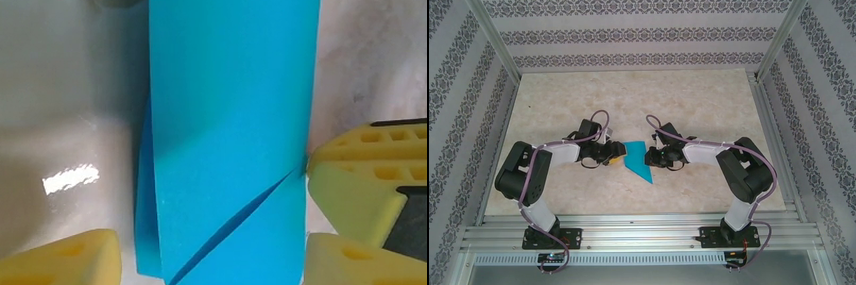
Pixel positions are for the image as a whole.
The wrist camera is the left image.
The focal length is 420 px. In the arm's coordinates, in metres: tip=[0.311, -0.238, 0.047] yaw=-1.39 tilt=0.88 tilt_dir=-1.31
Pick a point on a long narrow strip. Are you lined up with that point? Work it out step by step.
Long narrow strip: at (233, 84)
Spot straight below the gripper: (154, 215)
Gap right in the image ≈ 0.028 m
Gap up in the image ≈ 0.029 m
Image right, in the arm's axes = (cos(yaw), sin(yaw)) = (cos(-1.39), sin(-1.39)) = (0.180, -0.984)
Image up, in the arm's axes = (-sin(yaw), cos(yaw)) = (0.984, 0.180)
Move = gap right × image right + gap up × image up = 0.028 × (0.180, -0.984) + 0.029 × (0.984, 0.180) = (0.034, -0.022) m
New position = tip + move = (0.311, -0.238) + (0.034, -0.022) = (0.345, -0.260) m
Distance to move = √(0.034² + (-0.022)²) = 0.040 m
Lined up (within 0.02 m)? 0.040 ≥ 0.02, so no
